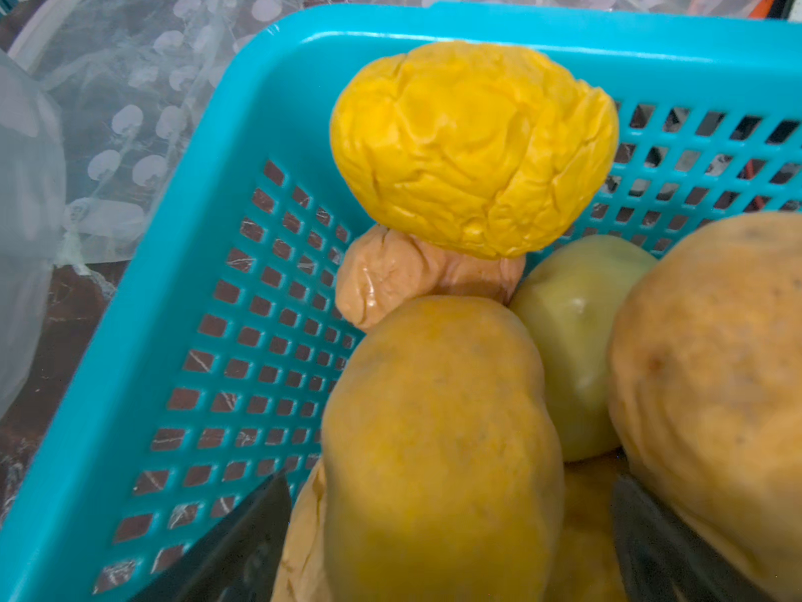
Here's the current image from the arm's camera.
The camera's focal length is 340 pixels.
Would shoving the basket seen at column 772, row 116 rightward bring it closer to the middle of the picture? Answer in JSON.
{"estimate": "no"}
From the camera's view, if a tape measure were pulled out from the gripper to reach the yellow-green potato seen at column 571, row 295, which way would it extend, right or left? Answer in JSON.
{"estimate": "right"}
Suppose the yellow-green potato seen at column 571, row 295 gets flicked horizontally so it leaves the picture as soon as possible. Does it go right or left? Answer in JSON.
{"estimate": "right"}
